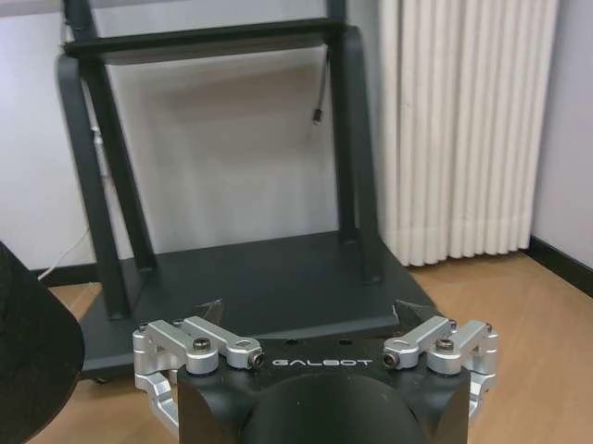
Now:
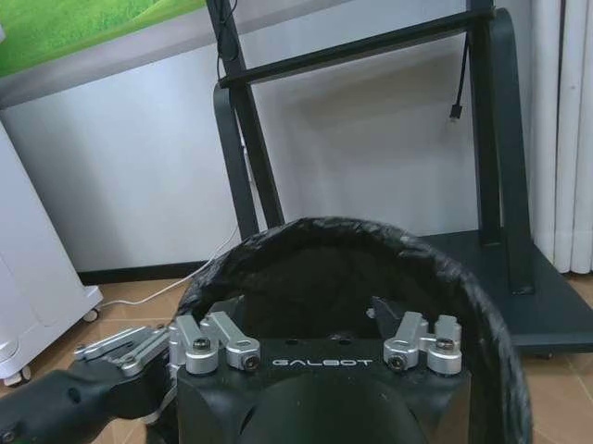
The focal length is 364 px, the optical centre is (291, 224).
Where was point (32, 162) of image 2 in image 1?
out of view
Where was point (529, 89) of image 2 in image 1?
[376, 103]
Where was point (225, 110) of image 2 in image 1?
[72, 85]
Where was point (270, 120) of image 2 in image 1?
[130, 109]
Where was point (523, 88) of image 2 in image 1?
[372, 102]
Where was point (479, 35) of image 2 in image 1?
[335, 46]
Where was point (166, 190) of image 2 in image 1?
out of view
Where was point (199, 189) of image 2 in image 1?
[39, 182]
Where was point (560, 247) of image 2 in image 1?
[401, 243]
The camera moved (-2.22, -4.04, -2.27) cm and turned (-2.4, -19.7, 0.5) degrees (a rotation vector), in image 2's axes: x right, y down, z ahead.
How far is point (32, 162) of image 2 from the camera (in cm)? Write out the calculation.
In image 1: out of view, so can't triangulate
Depth ≈ 126.4 cm
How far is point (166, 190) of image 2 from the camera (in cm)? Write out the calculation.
In image 1: out of view, so can't triangulate
Depth ≈ 118.0 cm
